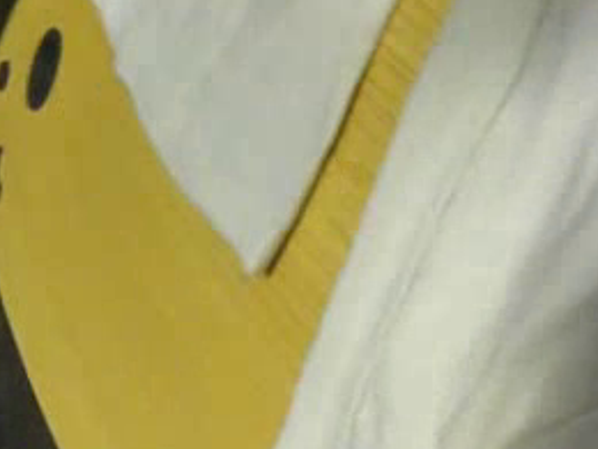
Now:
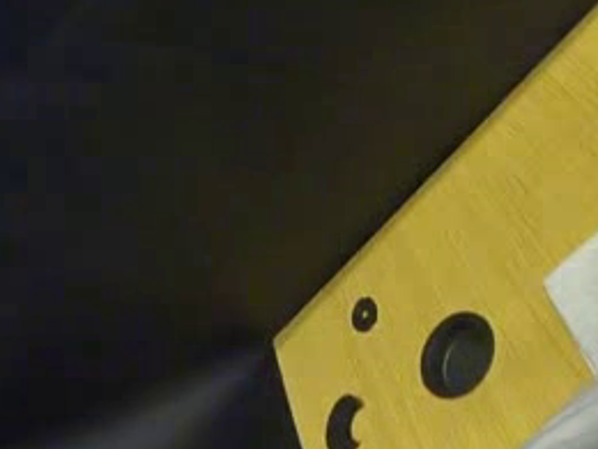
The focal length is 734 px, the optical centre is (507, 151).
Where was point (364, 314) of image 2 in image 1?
[3, 74]
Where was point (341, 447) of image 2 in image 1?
out of view
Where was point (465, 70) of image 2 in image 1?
out of view
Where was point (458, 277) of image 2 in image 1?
[49, 18]
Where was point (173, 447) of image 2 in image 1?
out of view
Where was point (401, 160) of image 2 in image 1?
out of view
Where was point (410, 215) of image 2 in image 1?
out of view
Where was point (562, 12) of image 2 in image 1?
out of view
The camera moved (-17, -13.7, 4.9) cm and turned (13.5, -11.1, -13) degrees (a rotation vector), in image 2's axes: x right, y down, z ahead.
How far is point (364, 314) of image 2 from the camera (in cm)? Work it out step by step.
In image 1: (3, 74)
Lens distortion: too large to triangulate
Depth ≈ 46.9 cm
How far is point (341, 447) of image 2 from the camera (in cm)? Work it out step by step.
In image 1: out of view, so can't triangulate
Depth ≈ 41.8 cm
